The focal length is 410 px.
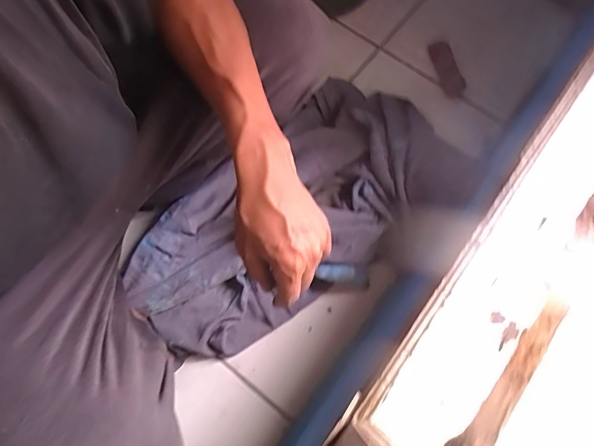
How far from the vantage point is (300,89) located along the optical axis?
0.422 m

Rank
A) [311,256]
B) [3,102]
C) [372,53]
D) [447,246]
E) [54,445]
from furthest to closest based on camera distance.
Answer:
[372,53] > [447,246] > [311,256] > [54,445] > [3,102]

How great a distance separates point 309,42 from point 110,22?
0.188 metres

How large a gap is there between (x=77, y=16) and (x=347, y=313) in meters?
0.529

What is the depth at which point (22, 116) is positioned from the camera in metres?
0.245

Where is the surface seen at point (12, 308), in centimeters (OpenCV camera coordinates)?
(-22.7, 6.8, 33.0)

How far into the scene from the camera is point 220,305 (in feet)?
2.077

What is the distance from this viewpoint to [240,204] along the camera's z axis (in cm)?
34.8

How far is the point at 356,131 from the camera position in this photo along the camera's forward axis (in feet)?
2.173

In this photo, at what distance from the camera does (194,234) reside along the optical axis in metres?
0.652

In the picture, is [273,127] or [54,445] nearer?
[54,445]

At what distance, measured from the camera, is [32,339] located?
1.052 feet

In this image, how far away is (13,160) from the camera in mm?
252

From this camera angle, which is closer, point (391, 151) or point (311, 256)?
point (311, 256)

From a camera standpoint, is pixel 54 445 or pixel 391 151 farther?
pixel 391 151

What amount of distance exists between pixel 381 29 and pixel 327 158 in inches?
16.93

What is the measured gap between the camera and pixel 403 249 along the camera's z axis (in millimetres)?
641

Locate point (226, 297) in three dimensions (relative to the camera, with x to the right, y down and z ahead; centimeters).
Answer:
(-10.8, 11.6, 63.9)

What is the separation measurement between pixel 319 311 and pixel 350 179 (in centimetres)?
21.1

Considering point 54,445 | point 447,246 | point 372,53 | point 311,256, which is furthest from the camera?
point 372,53

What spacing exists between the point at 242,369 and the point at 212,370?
0.044 m

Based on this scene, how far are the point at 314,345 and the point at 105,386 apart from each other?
1.278ft

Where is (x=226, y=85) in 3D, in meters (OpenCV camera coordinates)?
(-0.059, -0.116, 0.348)
